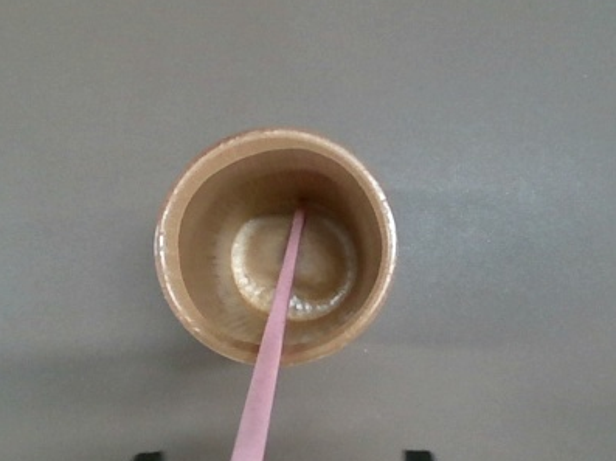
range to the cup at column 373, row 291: 20.1 centimetres
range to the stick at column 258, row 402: 15.0 centimetres
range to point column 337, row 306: 31.1 centimetres
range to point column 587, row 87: 32.5 centimetres
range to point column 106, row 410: 32.2 centimetres
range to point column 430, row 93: 32.8 centimetres
